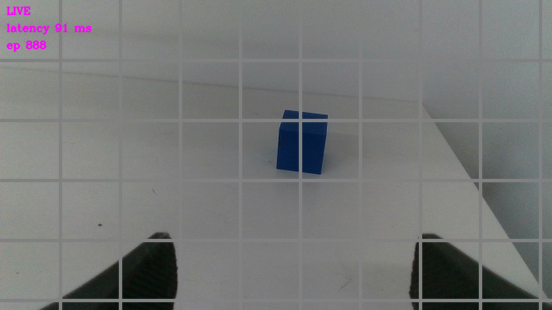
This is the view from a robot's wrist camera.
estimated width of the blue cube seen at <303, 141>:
0.051 metres
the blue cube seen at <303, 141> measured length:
0.072 metres
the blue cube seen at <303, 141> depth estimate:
0.421 metres
